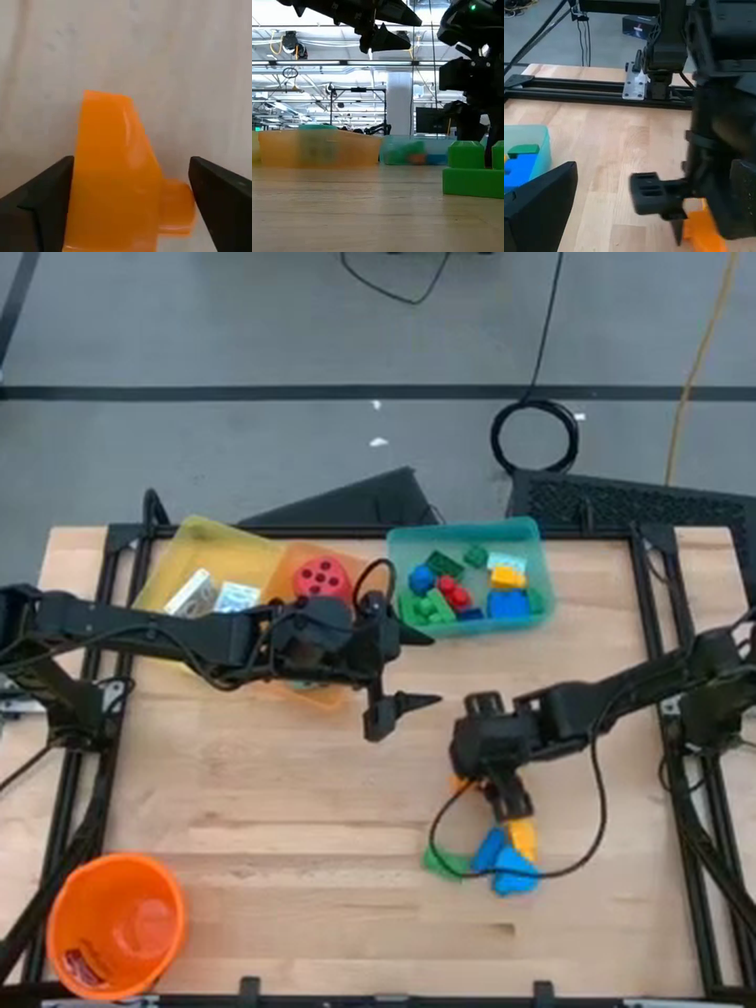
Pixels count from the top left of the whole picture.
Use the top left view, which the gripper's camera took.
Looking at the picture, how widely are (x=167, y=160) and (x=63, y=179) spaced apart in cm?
6.0

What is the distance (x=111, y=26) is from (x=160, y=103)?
0.05m

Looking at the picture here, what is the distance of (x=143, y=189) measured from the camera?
0.10 m

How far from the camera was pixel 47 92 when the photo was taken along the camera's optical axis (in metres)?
0.12

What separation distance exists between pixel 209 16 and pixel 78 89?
0.269 ft

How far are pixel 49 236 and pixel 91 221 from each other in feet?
0.07

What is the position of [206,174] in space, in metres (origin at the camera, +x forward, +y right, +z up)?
(0.092, 0.032, -0.019)

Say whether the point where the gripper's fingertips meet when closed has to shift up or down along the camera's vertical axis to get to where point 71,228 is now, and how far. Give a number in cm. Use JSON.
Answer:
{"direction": "down", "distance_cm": 2.1}

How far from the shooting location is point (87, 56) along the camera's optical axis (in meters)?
0.12

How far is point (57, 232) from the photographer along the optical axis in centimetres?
7.9

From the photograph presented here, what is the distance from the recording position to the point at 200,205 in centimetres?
9.7

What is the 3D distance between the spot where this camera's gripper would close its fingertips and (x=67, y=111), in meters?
0.04

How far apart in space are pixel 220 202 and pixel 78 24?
0.352 feet

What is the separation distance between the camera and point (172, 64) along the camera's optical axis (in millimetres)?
124

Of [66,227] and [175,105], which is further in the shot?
[175,105]

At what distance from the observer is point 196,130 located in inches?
4.90

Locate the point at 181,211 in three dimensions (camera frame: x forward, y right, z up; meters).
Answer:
(0.098, 0.024, -0.037)

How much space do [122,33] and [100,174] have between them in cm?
7.6

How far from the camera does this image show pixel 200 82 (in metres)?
0.12

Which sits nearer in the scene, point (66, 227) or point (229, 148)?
point (66, 227)

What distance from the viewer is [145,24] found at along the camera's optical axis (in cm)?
12.3

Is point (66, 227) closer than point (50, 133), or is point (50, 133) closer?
point (66, 227)

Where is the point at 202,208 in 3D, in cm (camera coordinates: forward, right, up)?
(9.5, 3.1, -3.4)

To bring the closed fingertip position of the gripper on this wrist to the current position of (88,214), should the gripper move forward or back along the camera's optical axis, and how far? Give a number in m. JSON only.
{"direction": "back", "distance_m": 0.019}

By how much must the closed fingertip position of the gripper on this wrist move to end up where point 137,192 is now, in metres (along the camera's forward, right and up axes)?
(-0.015, 0.001, -0.008)
